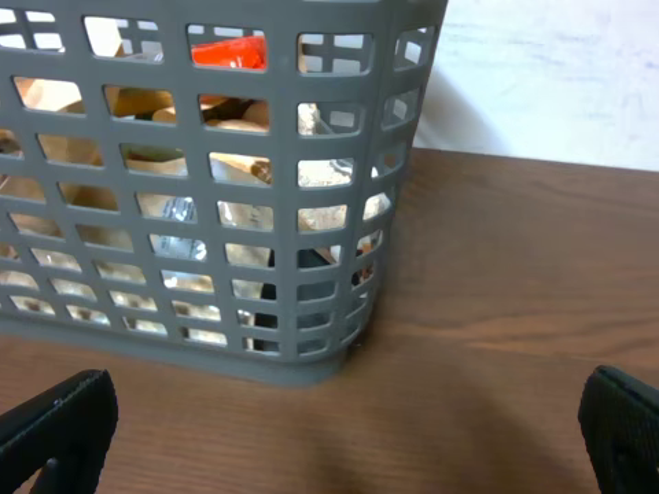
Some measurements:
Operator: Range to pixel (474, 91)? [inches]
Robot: 21.8 in
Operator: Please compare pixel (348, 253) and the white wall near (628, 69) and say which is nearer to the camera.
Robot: pixel (348, 253)
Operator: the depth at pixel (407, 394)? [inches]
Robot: 11.2 in
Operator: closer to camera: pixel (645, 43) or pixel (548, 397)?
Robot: pixel (548, 397)
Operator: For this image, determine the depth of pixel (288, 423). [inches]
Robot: 10.6 in
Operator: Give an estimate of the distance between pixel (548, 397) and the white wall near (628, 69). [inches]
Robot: 17.1 in
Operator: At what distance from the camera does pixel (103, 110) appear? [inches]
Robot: 6.5 in
